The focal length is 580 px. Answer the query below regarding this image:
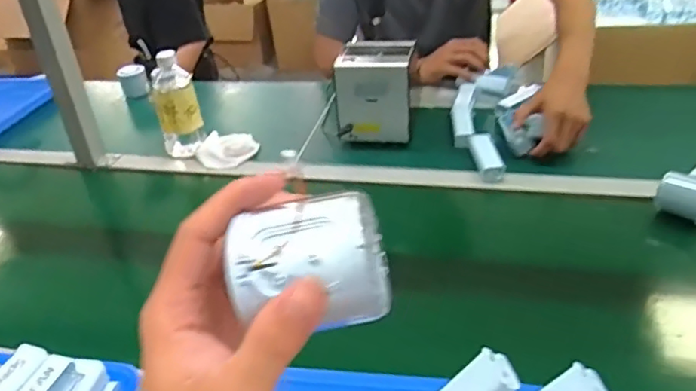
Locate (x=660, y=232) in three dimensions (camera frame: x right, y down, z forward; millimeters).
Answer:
(434, 51, 827)

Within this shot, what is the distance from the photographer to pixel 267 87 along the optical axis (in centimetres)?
137.2

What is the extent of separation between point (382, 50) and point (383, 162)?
0.635ft

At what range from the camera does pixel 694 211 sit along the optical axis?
2.513 ft

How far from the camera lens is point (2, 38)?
2.029 meters

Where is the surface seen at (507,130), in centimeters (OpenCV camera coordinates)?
(26.5, -10.8, 97.2)

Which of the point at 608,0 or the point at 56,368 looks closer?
the point at 56,368

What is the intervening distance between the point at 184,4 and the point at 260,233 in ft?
5.153

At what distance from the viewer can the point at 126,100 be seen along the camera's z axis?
129.1 centimetres

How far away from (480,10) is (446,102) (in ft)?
1.127

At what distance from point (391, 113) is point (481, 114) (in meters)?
0.223

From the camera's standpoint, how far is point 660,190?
0.795m

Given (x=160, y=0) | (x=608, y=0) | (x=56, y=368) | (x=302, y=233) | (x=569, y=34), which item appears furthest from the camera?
(x=160, y=0)

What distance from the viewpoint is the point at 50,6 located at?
88.6cm

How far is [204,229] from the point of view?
0.248 m

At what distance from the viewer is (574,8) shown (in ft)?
3.456

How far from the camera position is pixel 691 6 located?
1.256 meters

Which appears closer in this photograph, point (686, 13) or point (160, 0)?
point (686, 13)

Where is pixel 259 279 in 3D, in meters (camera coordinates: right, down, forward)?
(-0.036, 0.034, 0.233)

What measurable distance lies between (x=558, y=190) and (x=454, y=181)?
0.154 meters

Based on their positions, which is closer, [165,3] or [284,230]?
[284,230]

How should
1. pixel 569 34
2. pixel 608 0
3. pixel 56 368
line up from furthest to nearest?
pixel 608 0, pixel 569 34, pixel 56 368

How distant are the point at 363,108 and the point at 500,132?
0.792 ft
